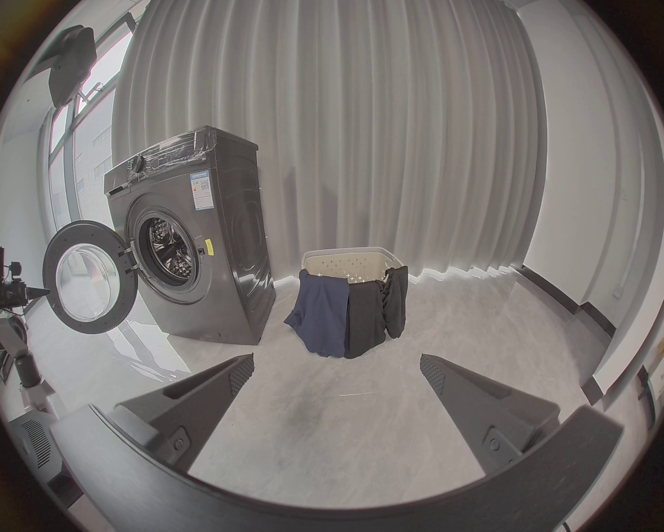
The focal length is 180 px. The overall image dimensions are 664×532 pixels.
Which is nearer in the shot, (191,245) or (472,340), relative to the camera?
(191,245)

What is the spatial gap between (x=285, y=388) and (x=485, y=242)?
1662mm

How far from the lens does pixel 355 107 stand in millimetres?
777

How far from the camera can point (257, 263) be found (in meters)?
0.783

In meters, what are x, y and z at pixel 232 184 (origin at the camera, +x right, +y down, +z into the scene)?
(-0.342, -0.277, 0.540)

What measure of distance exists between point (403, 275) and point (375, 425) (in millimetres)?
516

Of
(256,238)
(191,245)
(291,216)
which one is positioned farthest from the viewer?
(291,216)

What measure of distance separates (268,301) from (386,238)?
0.821 meters

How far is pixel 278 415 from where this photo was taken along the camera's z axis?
480 mm

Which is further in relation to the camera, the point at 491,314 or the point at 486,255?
the point at 486,255

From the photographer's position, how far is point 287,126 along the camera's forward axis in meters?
0.803

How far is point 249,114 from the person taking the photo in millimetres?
726

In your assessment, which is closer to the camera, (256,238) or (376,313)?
(376,313)

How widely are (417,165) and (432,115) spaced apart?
1.097 feet

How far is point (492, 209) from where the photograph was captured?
3.451ft

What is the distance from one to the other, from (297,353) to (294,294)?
44.3 cm

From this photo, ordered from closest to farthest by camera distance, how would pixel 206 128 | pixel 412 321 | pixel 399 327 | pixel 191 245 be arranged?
pixel 206 128, pixel 191 245, pixel 399 327, pixel 412 321

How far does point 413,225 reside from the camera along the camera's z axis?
1106mm

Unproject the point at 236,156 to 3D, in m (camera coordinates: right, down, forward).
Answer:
(-0.343, -0.390, 0.537)

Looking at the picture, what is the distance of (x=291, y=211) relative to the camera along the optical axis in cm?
103.1

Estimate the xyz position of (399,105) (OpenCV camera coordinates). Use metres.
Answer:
(0.376, -0.894, 0.765)

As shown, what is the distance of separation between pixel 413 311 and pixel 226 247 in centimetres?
95.4

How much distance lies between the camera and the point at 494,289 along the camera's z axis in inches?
42.94
